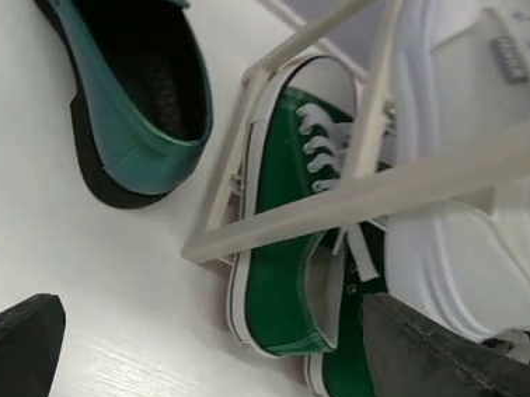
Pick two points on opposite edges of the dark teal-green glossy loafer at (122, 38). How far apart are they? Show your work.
Physical span ≈ 8.2 cm
Endpoints: (69, 55), (185, 19)
Span in pixels = sqrt((185 - 69)^2 + (55 - 19)^2) = 121 px
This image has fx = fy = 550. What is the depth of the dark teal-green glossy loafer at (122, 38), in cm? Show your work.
Depth = focal length * physical span / span in pixels = 550 * 8.2 / 121 = 37.3 cm
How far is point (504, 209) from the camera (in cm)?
22.6
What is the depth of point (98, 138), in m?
0.361
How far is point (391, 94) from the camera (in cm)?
29.7
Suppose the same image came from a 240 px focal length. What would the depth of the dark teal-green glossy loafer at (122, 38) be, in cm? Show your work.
Depth = focal length * physical span / span in pixels = 240 * 8.2 / 121 = 16.3 cm
